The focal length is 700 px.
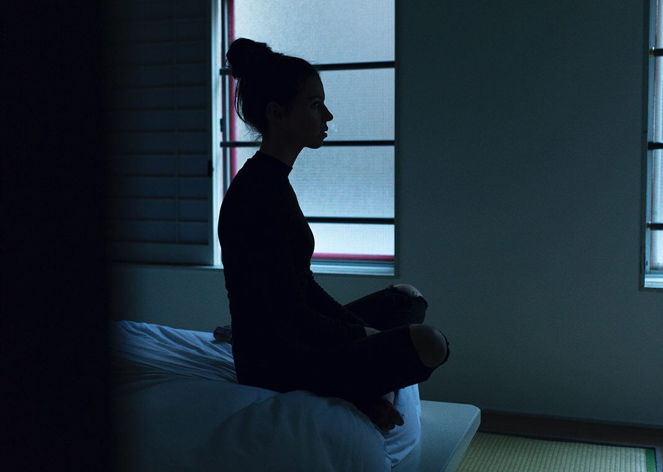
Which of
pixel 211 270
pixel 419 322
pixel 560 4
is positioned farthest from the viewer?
pixel 211 270

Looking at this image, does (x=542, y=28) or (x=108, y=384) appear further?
(x=542, y=28)

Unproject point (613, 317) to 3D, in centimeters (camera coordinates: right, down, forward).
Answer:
(110, 32, 275)

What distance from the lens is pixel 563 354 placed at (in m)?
2.82

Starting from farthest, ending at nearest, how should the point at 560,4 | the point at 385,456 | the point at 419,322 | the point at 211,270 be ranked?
the point at 211,270, the point at 560,4, the point at 419,322, the point at 385,456

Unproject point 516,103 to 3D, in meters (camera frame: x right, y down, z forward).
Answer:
(0.75, -0.53, 2.82)

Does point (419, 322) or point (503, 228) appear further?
point (503, 228)

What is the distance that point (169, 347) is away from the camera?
6.92ft

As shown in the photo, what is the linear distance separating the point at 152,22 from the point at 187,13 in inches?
7.8

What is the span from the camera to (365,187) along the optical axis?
3.17 metres

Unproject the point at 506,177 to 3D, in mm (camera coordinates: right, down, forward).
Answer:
(713, -239, 2852)

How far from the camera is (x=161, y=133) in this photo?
3400 millimetres

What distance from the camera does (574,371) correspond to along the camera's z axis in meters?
2.81

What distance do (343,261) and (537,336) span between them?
93cm

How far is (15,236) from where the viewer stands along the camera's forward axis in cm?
34

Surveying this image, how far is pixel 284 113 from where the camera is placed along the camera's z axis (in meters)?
1.76

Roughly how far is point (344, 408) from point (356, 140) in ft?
5.79

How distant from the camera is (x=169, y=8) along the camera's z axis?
3.33 meters

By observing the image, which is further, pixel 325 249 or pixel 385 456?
pixel 325 249

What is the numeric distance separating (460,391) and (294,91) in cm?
170

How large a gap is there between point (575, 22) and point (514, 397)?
59.6 inches

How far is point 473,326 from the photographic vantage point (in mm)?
2932

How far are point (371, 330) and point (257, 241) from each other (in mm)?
414
